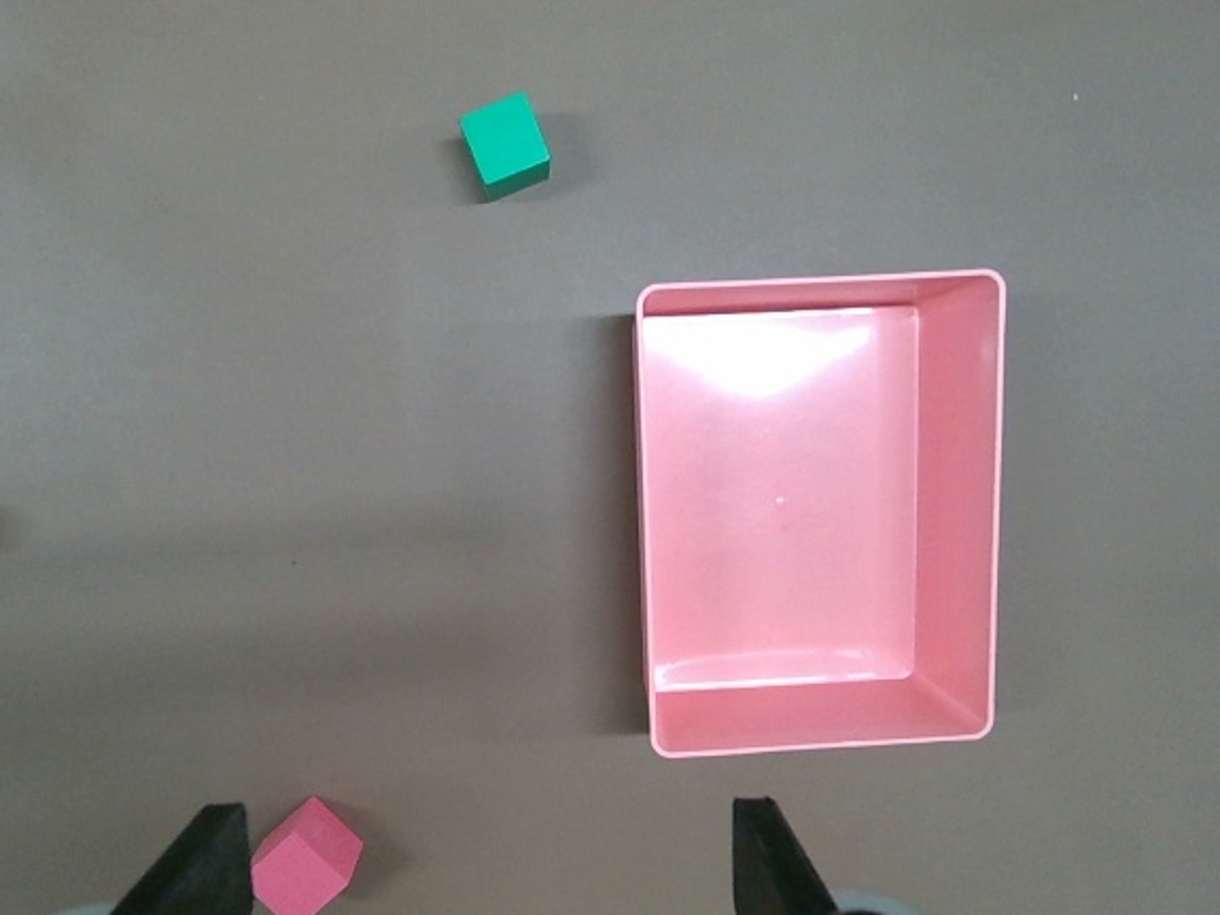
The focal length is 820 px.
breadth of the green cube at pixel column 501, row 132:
0.048 metres
